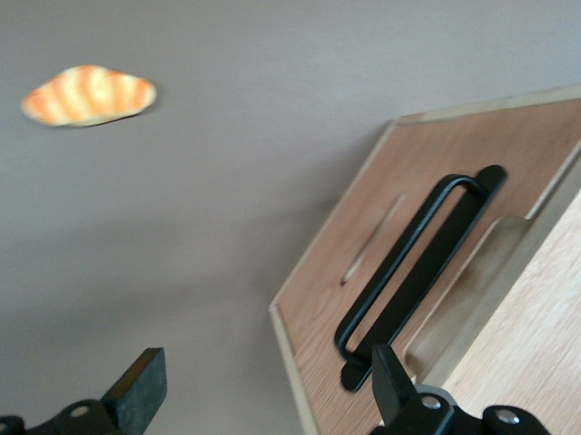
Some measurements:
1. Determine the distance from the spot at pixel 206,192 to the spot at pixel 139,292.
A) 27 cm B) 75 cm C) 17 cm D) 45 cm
C
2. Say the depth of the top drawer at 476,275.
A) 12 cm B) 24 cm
B
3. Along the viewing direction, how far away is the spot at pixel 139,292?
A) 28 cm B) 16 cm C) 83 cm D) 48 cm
D
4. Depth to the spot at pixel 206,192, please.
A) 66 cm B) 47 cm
B
